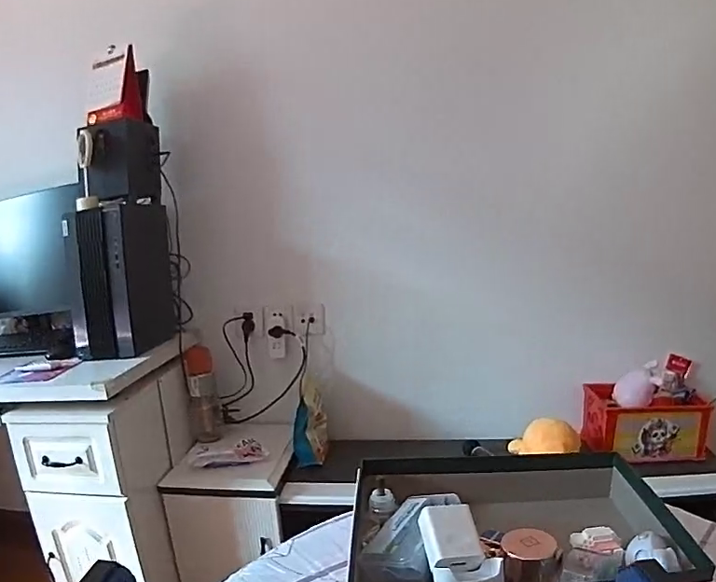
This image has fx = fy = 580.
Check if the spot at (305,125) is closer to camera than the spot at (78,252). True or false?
false
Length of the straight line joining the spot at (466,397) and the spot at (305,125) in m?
about 0.88 m
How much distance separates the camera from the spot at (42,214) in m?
about 1.47 m
